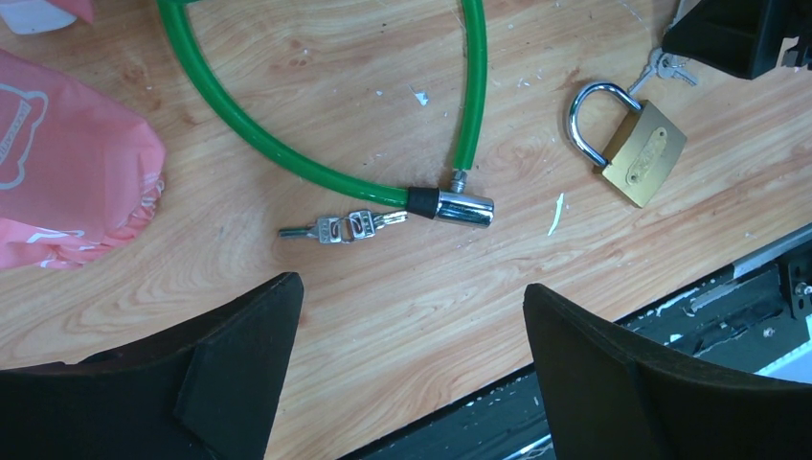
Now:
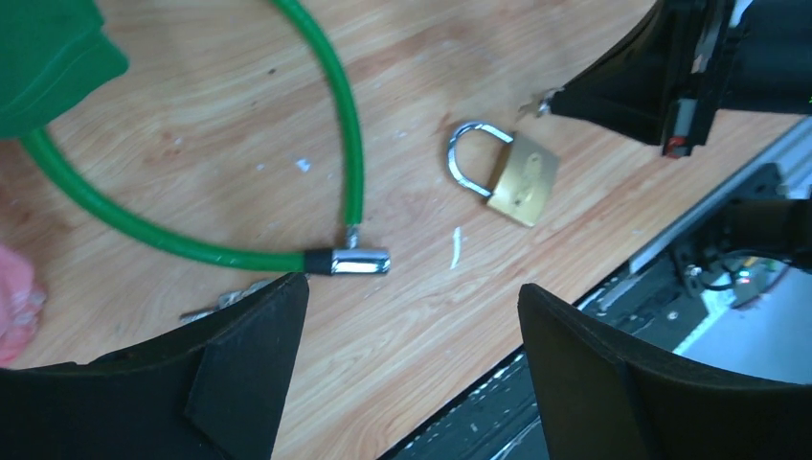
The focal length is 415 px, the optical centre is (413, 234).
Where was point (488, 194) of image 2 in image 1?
[604, 163]
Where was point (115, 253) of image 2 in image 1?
[230, 156]
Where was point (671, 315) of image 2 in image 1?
[767, 332]
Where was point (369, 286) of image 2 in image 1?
[463, 236]
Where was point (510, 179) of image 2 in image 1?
[630, 152]
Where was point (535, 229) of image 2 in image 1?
[642, 211]
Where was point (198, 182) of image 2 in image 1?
[317, 98]
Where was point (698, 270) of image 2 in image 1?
[809, 290]
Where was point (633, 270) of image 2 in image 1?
[735, 275]
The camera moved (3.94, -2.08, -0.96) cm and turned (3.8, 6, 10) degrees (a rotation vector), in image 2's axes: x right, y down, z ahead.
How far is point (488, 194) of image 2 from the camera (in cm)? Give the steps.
Same point in image 1: (604, 163)
Lens distortion: small
Corrected for the turn = (604, 163) rotated by (-3.8, -6, -10) degrees = (540, 166)
Disparity in x = 540 − 488 = 52 px
Pixels from centre = 540 − 413 = 127 px
Depth = (focal length × move right − pixels from centre × move ahead) / disparity = (415 × 3.94 − 127 × (-0.96)) / 52 = (1635.1 − (-121.92)) / 52 = 1757.02 / 52 = 33.8 cm
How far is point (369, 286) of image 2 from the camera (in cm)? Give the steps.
Same point in image 1: (463, 236)
Lens distortion: small
Corrected for the turn = (463, 236) rotated by (-3.8, -6, -10) degrees = (422, 258)
Disparity in x = 422 − 369 = 53 px
Pixels from centre = 422 − 413 = 9 px
Depth = (focal length × move right − pixels from centre × move ahead) / disparity = (415 × 3.94 − 9 × (-0.96)) / 53 = (1635.1 − (-8.64)) / 53 = 1643.74 / 53 = 31.0 cm
